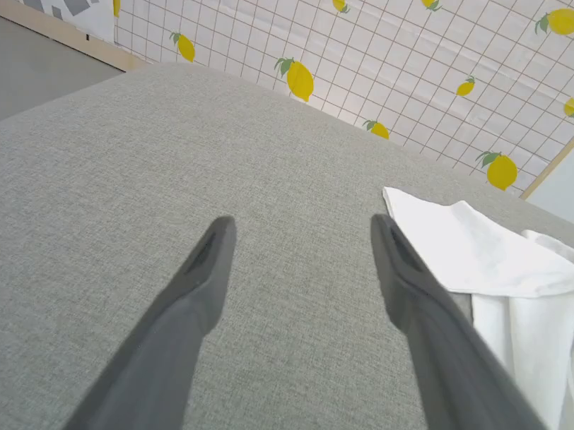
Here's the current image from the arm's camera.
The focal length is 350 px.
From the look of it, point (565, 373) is 0.199 metres from the camera.
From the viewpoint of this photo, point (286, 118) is 0.376 metres away.
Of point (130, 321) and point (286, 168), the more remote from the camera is point (286, 168).
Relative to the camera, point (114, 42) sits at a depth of 0.997 metres.
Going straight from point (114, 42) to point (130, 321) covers 1.085 metres.
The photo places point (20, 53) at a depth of 0.980 metres.
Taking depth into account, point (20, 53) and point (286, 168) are 1.123 metres apart.
